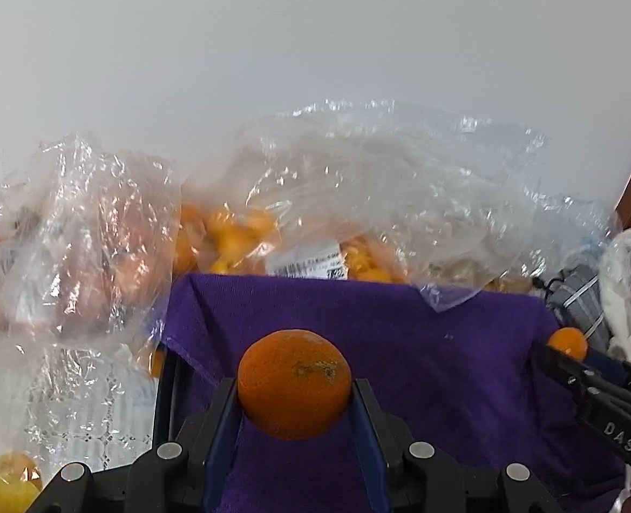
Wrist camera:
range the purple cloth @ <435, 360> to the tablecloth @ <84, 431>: 24.3cm
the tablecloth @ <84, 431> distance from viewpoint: 13.7cm
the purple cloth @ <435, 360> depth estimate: 22.9cm
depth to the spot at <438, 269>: 25.7cm
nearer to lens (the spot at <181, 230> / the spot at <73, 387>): the spot at <73, 387>
